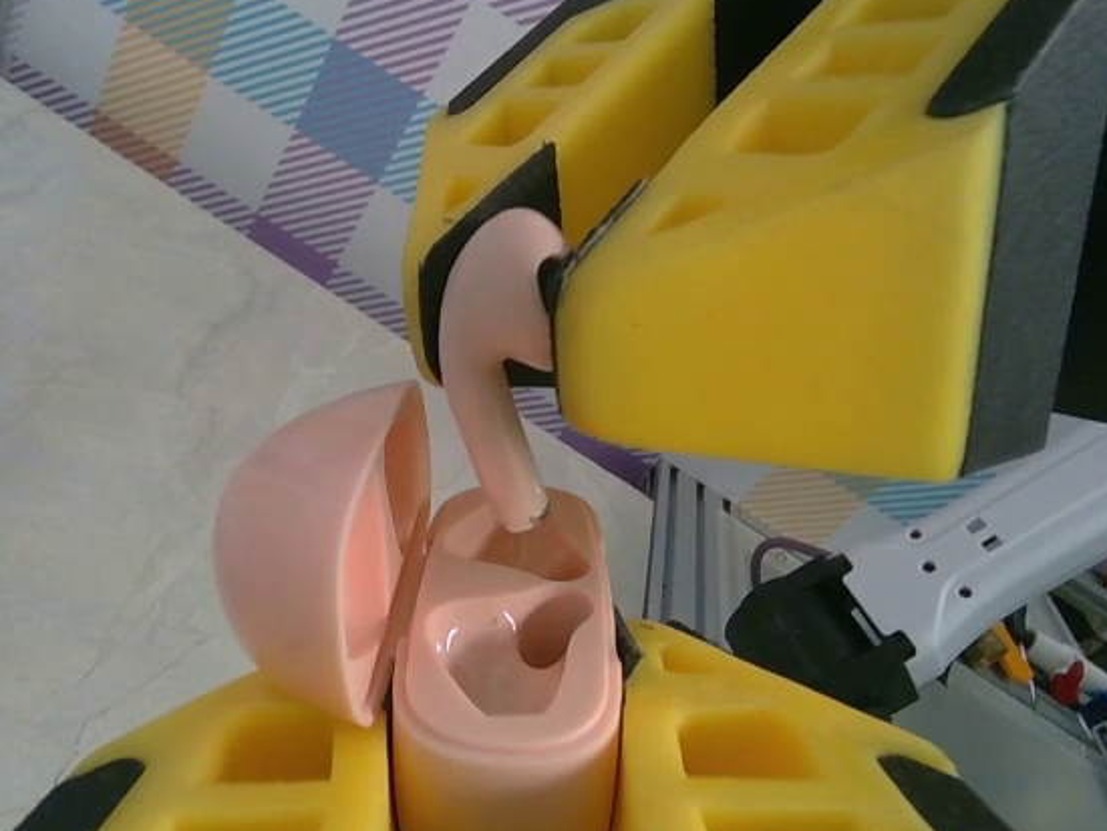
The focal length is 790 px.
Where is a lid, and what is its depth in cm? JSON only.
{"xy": [323, 514], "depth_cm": 6.4}
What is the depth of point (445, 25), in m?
0.634
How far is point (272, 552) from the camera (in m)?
0.064
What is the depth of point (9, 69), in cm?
72.8
